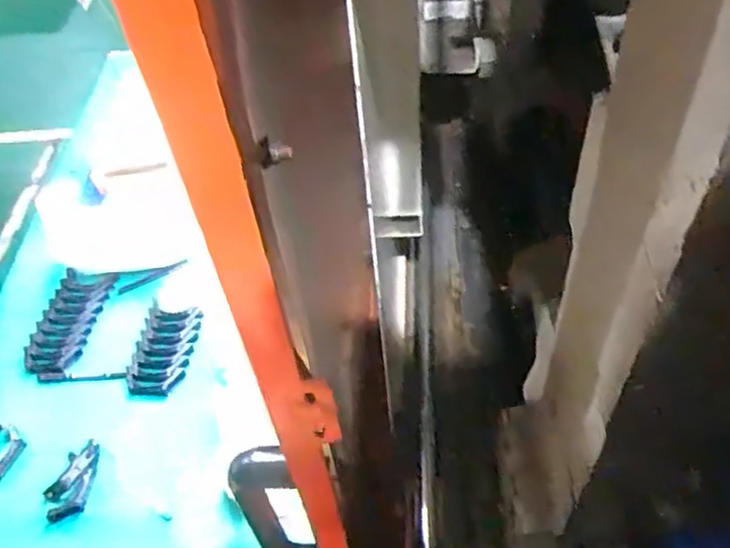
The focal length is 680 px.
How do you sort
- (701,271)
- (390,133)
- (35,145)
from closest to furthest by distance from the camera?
(701,271)
(390,133)
(35,145)

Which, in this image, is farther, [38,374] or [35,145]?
[35,145]

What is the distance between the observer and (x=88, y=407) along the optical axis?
98.5 centimetres

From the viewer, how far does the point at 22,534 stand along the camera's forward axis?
87.0 centimetres

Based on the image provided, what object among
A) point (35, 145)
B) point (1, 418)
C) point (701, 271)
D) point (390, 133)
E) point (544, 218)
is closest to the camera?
point (701, 271)

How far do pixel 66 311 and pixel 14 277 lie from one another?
111mm

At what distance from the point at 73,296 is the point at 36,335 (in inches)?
3.40

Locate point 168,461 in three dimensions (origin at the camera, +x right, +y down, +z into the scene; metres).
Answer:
(-0.268, 0.255, 0.920)

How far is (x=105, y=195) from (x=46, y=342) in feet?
0.94

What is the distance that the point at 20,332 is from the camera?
1056 mm

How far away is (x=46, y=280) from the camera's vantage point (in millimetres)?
1113

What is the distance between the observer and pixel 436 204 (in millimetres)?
887

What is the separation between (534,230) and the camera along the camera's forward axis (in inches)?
33.95

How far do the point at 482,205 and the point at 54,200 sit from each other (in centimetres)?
76.2

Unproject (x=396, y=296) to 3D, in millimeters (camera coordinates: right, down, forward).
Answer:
(39, 28, 834)

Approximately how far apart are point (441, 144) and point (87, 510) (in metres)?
0.66

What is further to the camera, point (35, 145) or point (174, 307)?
point (35, 145)

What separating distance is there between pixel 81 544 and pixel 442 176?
2.171ft

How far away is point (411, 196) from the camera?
60.8 centimetres

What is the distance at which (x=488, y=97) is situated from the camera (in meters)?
0.81

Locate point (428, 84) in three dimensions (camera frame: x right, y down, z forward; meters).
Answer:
(0.077, -0.231, 0.823)

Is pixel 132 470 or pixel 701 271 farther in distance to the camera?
pixel 132 470

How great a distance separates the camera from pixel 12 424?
3.166ft
